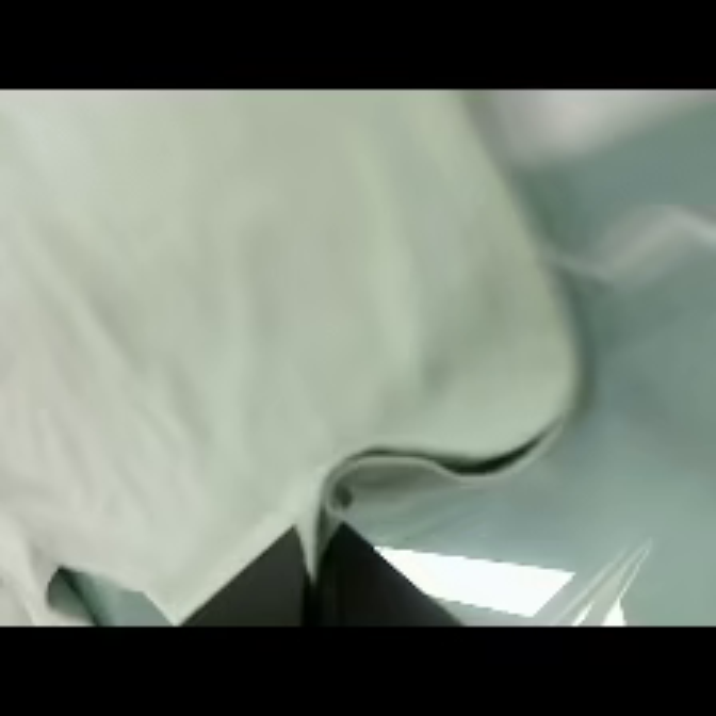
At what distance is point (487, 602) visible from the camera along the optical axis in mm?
205

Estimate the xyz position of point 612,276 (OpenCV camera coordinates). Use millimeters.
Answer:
(61, -25, 149)

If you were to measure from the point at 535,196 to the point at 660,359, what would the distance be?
0.042 metres

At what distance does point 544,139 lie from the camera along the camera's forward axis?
0.482 ft

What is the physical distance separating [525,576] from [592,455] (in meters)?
0.043

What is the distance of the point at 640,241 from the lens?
0.142m

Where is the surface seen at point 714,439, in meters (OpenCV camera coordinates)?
(0.080, 0.008, 0.147)

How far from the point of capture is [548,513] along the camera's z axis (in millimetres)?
183

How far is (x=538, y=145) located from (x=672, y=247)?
0.109 feet

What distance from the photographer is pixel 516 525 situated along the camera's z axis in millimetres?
190

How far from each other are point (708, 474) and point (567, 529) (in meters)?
0.039

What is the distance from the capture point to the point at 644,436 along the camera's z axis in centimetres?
15.8

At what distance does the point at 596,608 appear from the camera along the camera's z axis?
18.3cm

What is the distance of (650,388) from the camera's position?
0.502 feet

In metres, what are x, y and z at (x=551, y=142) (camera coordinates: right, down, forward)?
(0.048, -0.051, 0.146)

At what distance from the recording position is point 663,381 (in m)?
0.151

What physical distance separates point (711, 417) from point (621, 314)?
2.7 centimetres

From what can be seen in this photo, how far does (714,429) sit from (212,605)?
0.342 feet
